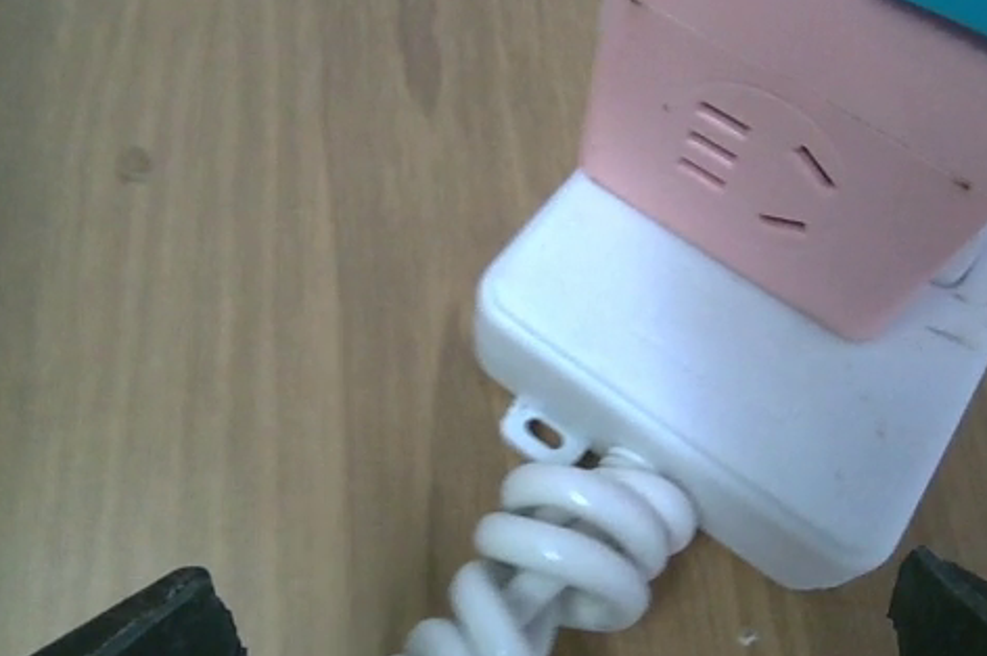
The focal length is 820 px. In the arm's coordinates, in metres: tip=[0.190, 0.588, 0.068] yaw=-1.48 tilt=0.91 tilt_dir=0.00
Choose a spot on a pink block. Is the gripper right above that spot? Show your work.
Pink block: pixel (812, 128)
Going straight down, the gripper lands at: (545, 636)
Gap right in the picture ≈ 0.030 m
Gap up in the picture ≈ 0.056 m
Picture right, in the arm's axes = (cos(yaw), sin(yaw)) = (cos(-1.48), sin(-1.48)) = (0.091, -0.996)
Picture up, in the arm's axes = (-sin(yaw), cos(yaw)) = (0.996, 0.091)
Move = gap right × picture right + gap up × picture up = 0.030 × (0.091, -0.996) + 0.056 × (0.996, 0.091) = (0.059, -0.025) m
Target = tip + move = (0.190, 0.588) + (0.059, -0.025) = (0.249, 0.563) m
Distance to move = √(0.059² + (-0.025)²) = 0.064 m
Lined up (within 0.02 m)? 0.064 ≥ 0.02, so no
